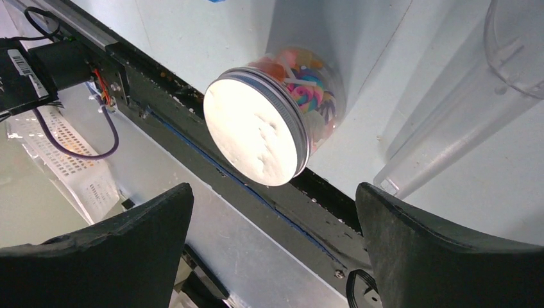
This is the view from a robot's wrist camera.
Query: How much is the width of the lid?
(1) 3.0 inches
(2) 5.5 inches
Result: (1) 3.0 inches
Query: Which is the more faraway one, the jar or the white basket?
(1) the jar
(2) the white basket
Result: (2) the white basket
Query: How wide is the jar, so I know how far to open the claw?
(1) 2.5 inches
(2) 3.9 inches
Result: (2) 3.9 inches
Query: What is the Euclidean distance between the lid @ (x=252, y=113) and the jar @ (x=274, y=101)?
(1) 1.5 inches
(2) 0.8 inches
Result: (2) 0.8 inches
